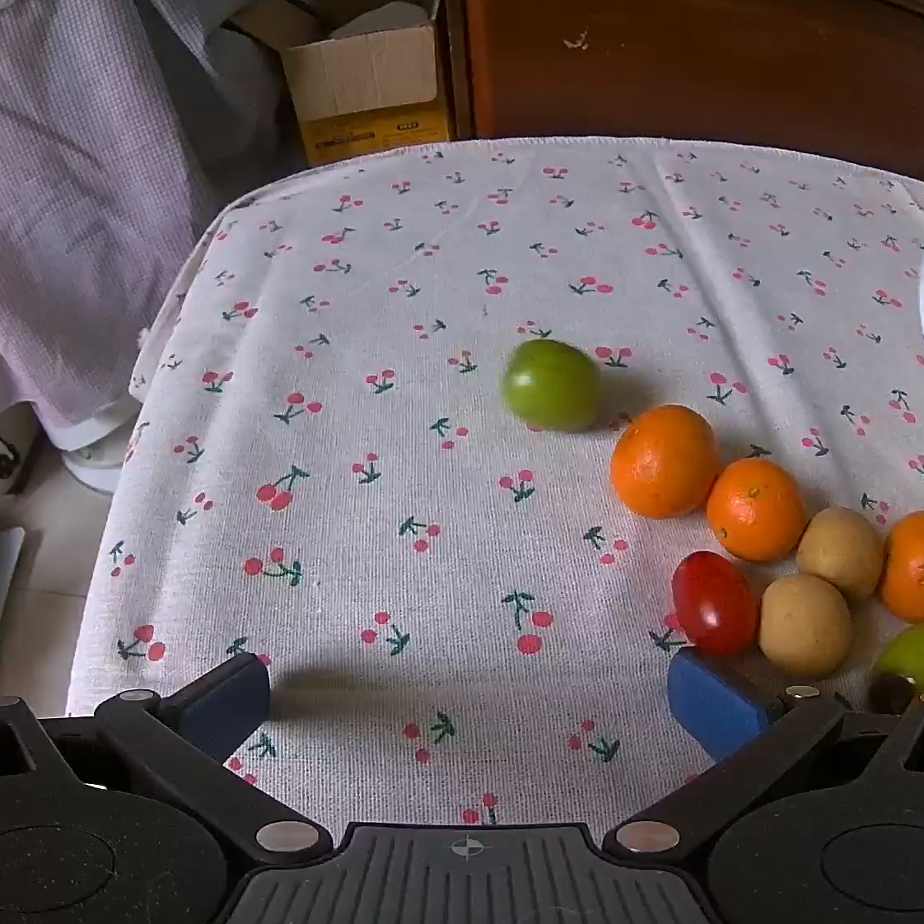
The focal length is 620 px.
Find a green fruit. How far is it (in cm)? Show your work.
Location: (553, 380)
Opposite edges: (504, 373), (599, 396)
Apparent size = sqrt((599 - 504)**2 + (396 - 373)**2) = 98 px
Physical size ~ 3.0 cm
Depth = focal length * physical size / apparent size = 620 * 3.0 / 98 = 19.0 cm
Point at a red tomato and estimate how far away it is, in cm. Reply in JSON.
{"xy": [713, 599], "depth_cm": 14.4}
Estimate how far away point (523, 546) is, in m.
0.173
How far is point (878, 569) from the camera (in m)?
0.141
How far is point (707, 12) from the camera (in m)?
0.247
